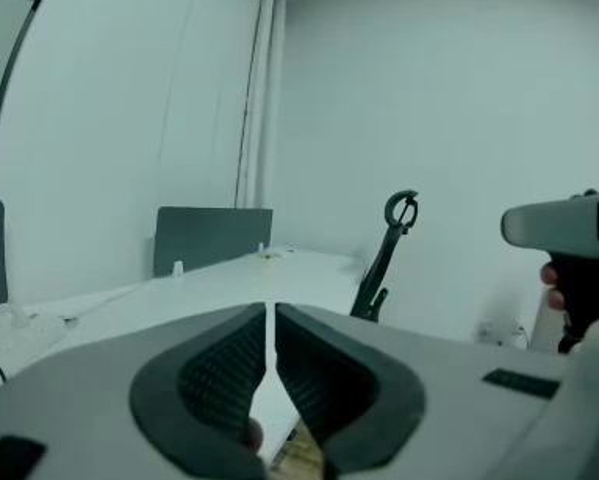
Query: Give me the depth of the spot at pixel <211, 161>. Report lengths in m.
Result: It's about 1.025m away.
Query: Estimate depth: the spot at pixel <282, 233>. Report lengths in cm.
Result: Its depth is about 159.4cm.
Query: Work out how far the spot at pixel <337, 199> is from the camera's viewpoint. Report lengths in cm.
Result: Depth: 148.5cm.
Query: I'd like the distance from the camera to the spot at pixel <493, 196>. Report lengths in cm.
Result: It's about 123.6cm away.
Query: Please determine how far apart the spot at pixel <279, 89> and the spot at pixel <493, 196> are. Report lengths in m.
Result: Around 1.573m.
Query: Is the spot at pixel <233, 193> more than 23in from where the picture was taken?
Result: yes
